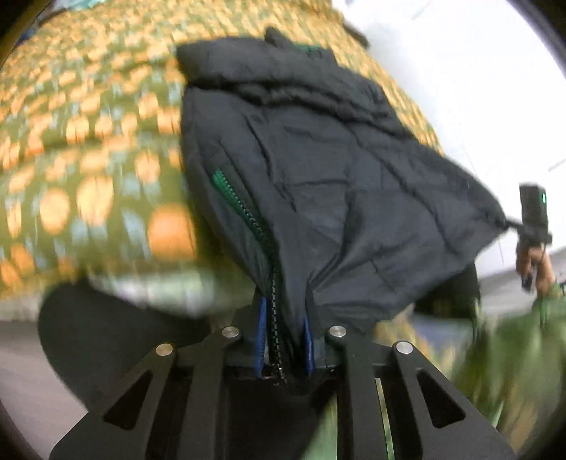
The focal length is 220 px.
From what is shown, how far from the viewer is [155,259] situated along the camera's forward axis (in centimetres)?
16.7

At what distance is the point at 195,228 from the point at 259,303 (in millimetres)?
120

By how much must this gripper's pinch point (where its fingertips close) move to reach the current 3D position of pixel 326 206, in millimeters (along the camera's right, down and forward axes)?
(42, -60, 63)

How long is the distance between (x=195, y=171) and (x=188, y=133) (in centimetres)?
5.6

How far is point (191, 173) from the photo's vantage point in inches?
6.65

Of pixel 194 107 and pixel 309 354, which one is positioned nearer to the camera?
pixel 309 354

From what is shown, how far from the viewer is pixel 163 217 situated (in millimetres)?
178

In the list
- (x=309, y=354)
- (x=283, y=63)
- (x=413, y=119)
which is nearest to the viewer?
(x=309, y=354)

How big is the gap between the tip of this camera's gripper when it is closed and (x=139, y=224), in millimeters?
140

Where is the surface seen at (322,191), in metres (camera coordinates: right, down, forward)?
(0.039, -0.041, 0.201)

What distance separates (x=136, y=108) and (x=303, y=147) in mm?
227

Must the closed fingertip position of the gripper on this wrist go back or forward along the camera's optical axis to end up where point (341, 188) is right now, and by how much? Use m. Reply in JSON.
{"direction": "forward", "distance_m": 0.080}

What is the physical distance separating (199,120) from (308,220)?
151 mm

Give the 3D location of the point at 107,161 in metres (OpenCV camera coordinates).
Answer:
(-0.188, -0.080, 0.170)

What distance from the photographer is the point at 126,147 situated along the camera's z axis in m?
0.184

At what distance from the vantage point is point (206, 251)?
0.186m

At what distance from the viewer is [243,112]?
0.218 metres

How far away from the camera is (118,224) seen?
15.7 centimetres

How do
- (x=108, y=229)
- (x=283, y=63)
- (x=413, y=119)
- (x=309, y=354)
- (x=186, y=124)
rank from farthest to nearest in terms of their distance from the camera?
(x=413, y=119) → (x=283, y=63) → (x=186, y=124) → (x=108, y=229) → (x=309, y=354)

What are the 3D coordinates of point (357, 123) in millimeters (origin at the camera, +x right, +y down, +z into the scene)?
(127, -182, 309)

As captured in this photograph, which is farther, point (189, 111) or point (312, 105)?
point (312, 105)

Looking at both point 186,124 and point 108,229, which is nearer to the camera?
point 108,229

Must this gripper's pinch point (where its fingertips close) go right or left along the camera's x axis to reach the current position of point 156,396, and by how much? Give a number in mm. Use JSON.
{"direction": "left", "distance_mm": 33}

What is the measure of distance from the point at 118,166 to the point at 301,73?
0.280m

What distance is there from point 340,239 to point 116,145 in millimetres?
261

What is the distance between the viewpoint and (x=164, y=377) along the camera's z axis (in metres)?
0.047

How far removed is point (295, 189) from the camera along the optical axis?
192 millimetres
